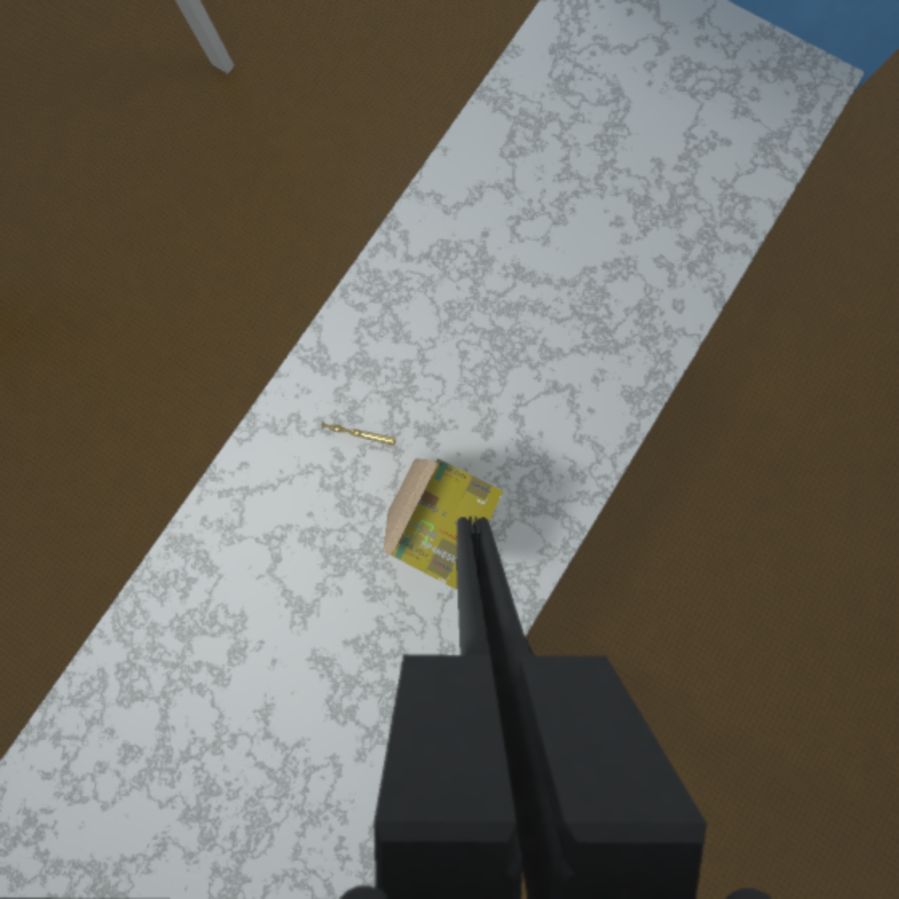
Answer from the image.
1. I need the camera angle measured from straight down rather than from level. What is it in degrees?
approx. 6°
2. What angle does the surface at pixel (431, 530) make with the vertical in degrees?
approx. 90°
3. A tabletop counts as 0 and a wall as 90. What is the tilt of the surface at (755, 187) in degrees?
approx. 0°
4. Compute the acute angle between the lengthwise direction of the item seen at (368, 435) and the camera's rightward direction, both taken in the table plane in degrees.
approx. 13°
